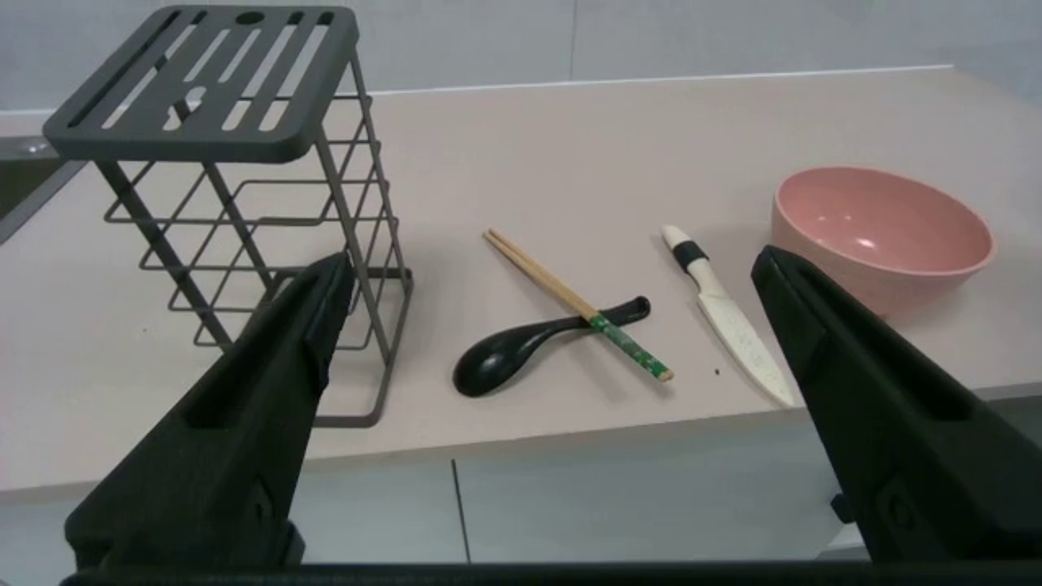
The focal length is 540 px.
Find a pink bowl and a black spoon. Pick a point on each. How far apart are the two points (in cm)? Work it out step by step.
Pink bowl: pixel (880, 228), depth ≈ 44.9 cm
Black spoon: pixel (533, 347), depth ≈ 36.4 cm
Offset in the image plane ≈ 31.1 cm
Depth offset = 44.9 - 36.4 = 8.5 cm
Total distance = √(offset in the image plane² + depth offset²) = √(31.1² + 8.5²) = 32.2 cm
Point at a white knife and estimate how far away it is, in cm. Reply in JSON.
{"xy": [726, 313], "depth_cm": 40.5}
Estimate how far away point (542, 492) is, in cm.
39.8
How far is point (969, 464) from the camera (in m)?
0.072
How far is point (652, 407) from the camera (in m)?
0.351
